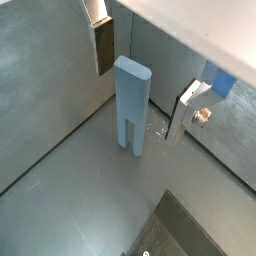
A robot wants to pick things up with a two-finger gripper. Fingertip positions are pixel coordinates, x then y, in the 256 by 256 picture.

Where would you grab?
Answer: [[112, 81], [154, 95]]

